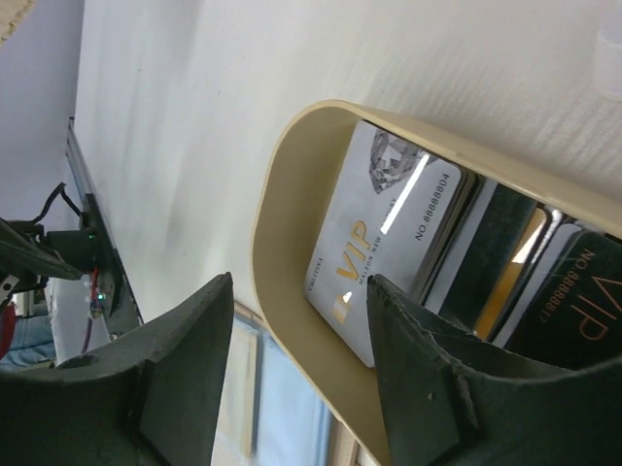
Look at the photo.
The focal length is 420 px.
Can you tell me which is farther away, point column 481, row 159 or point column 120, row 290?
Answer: point column 120, row 290
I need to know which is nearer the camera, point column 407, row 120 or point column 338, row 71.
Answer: point column 407, row 120
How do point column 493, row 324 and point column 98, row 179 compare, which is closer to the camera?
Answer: point column 493, row 324
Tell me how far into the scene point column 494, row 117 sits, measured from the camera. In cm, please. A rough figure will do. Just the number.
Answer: 15
